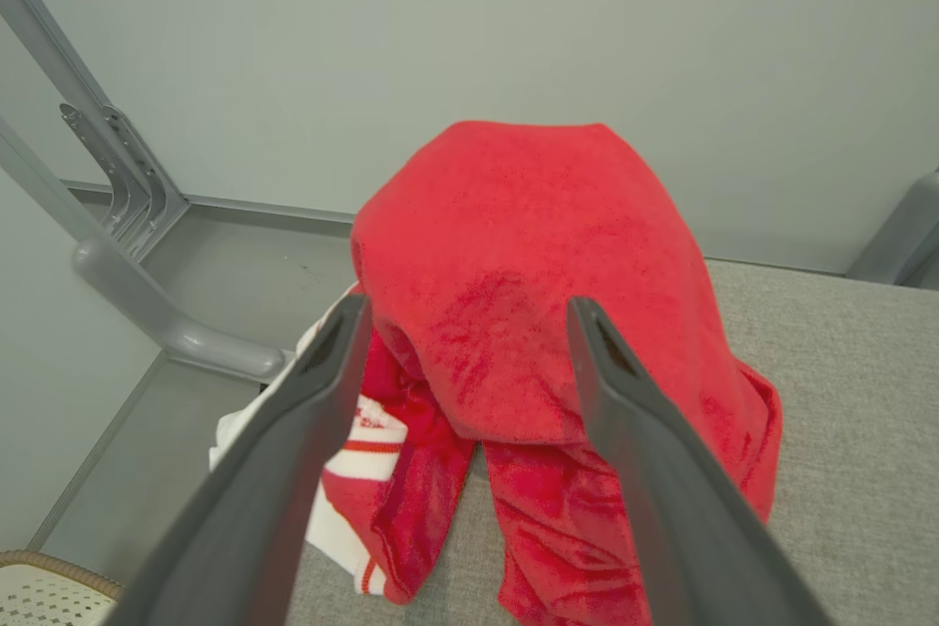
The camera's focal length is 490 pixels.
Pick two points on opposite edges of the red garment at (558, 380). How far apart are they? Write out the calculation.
Physical size: about 17.0 cm
Opposite edges: (522, 624), (596, 125)
Size in the image = sqrt((596 - 522)^2 + (624 - 125)^2) = 504 px
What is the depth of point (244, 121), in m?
0.631
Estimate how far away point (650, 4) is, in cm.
40.0
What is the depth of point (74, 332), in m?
0.481
